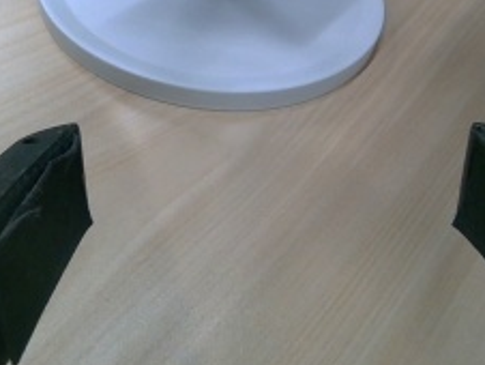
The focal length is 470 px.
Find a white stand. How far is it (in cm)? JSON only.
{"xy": [213, 37], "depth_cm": 24.3}
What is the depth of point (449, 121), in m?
0.241
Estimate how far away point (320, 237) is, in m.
0.187
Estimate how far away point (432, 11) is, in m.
0.307
